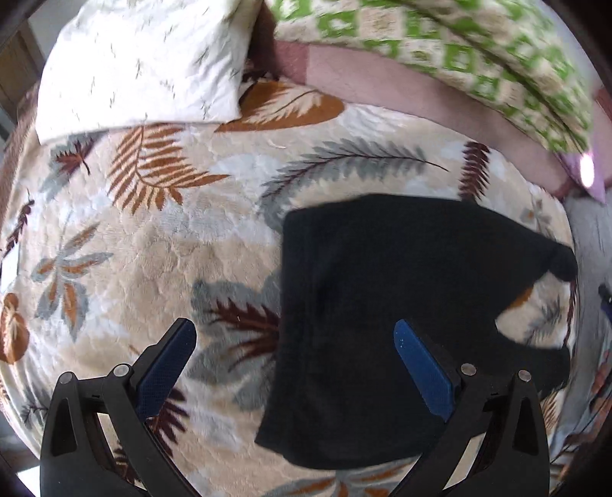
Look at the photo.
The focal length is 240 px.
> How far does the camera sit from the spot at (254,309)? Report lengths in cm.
approximately 19.1 cm
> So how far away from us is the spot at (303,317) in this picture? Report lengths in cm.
approximately 17.6 cm
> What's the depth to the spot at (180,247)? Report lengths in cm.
approximately 19.9 cm
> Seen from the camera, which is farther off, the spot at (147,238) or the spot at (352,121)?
the spot at (352,121)
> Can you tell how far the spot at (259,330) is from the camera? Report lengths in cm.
approximately 18.6 cm
